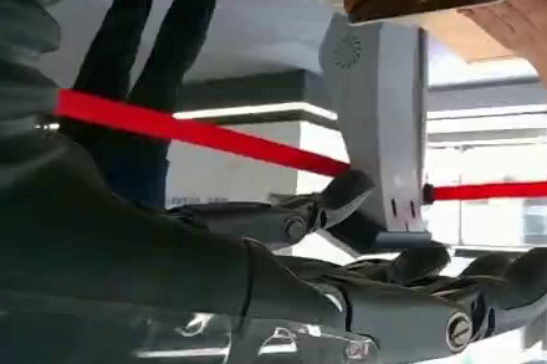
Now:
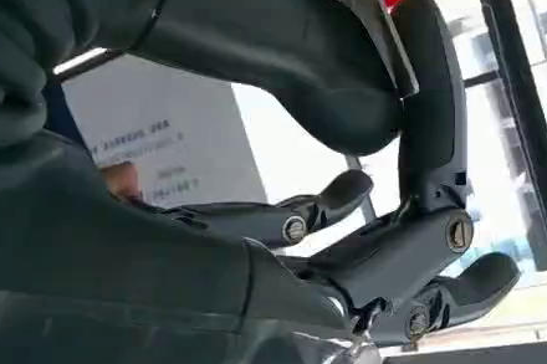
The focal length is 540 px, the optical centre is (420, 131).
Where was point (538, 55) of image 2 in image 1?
out of view
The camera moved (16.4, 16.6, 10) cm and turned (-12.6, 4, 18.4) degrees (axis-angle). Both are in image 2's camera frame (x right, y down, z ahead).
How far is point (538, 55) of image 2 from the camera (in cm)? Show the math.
In image 1: out of view, so can't triangulate
Depth by eye ~ 360.5 cm
